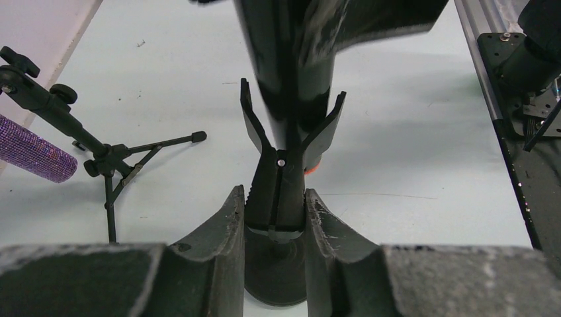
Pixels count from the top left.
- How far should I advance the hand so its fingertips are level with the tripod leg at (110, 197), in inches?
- 4.0 in.
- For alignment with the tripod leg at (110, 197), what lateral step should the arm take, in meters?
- Left: 0.205 m.
